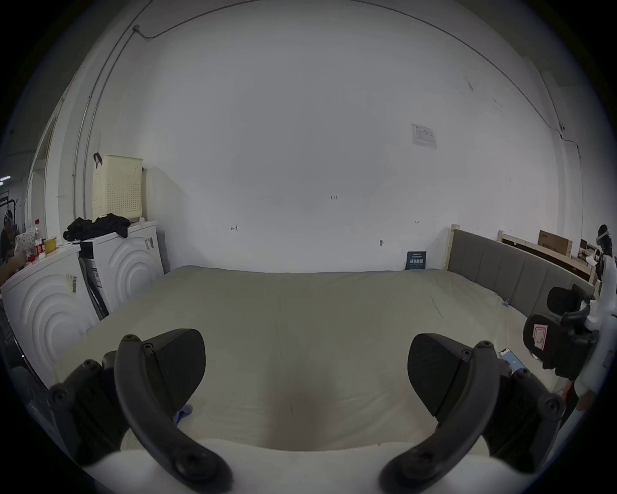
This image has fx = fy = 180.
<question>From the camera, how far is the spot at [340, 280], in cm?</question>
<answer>about 99.3 centimetres</answer>
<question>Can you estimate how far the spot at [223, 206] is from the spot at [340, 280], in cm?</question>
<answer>about 86.2 centimetres</answer>
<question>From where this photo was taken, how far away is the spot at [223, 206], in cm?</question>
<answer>about 108.5 centimetres</answer>
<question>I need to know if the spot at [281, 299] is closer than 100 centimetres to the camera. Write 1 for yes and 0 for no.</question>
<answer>1</answer>
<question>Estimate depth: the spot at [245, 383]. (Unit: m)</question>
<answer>about 0.363 metres</answer>
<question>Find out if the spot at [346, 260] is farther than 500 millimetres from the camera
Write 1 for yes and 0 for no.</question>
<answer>1</answer>
